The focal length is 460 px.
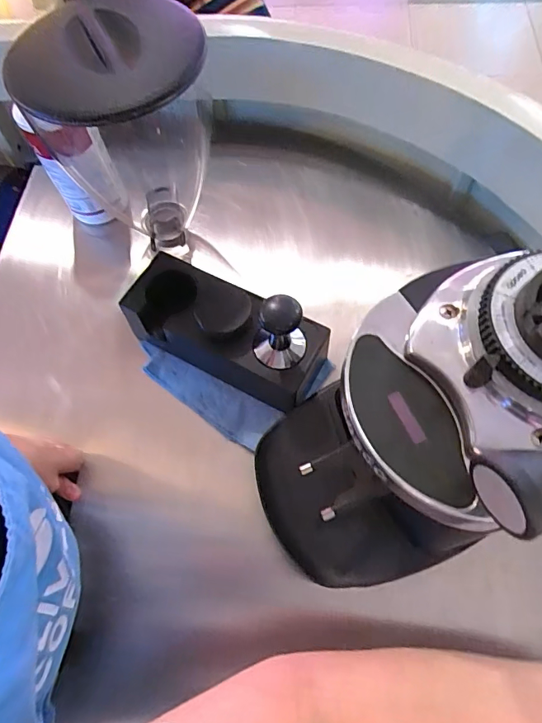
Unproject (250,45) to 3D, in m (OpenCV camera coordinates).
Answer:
(-0.030, -0.447, 0.651)

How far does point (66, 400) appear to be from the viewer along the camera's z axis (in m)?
0.583

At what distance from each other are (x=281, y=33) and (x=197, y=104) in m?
0.152

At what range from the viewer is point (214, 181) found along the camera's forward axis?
2.603 feet

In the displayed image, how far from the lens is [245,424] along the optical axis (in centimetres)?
56.0

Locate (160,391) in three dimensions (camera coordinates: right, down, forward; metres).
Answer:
(-0.150, 0.041, 0.624)

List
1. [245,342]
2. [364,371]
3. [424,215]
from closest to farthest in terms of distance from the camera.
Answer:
[364,371] < [245,342] < [424,215]

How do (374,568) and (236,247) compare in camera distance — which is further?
(236,247)

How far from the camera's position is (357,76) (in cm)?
66.7

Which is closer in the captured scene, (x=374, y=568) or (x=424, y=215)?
(x=374, y=568)

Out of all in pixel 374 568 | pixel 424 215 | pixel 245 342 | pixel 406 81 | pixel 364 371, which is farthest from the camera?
pixel 424 215

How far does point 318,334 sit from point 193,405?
17.9 centimetres

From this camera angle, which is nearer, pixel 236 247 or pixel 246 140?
pixel 236 247

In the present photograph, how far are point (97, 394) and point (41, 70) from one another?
0.359 meters

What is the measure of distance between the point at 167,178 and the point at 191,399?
327 mm

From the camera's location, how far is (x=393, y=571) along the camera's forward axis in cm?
44.2

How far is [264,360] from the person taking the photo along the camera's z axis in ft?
1.732

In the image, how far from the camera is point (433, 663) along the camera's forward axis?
12.49 inches

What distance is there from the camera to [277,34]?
64.8 cm

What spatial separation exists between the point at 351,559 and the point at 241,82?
680 mm

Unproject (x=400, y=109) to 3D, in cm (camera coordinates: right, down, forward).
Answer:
(18.6, -36.3, 66.5)

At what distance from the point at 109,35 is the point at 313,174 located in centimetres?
39.6

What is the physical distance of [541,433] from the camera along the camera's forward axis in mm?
274
